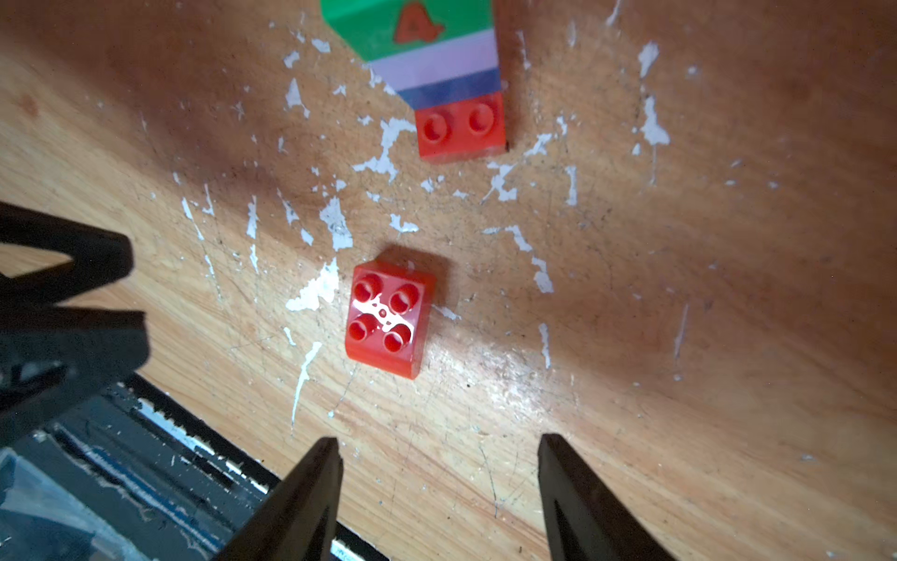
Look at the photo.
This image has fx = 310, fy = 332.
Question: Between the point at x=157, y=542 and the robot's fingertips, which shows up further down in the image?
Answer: The point at x=157, y=542 is further down in the image.

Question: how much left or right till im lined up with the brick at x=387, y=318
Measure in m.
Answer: It comes to 0.02 m to the left.

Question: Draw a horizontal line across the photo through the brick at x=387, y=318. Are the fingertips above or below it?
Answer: The fingertips appear below the brick at x=387, y=318 in the photo.

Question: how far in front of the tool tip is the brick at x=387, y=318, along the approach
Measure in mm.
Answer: About 46 mm.

